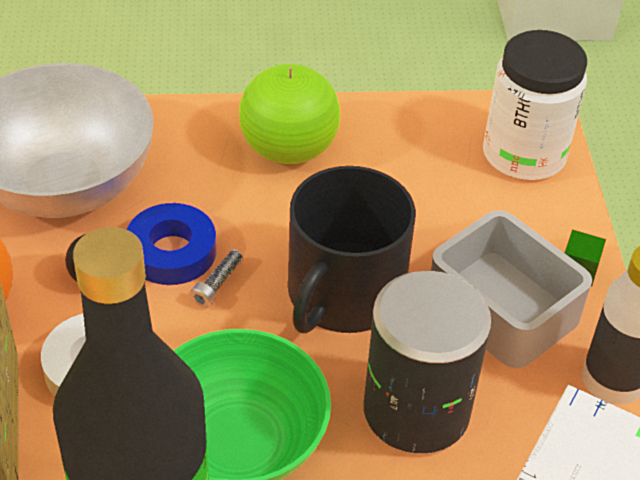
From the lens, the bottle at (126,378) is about 570 millimeters away.
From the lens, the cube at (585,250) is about 917 millimeters away.
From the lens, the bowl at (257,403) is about 839 millimeters away.
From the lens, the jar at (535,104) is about 939 millimeters away.
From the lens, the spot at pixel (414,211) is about 859 millimeters away.
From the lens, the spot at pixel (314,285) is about 828 millimeters away.
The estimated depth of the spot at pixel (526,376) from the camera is 869 millimeters.
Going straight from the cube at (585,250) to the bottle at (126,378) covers 456 millimeters.
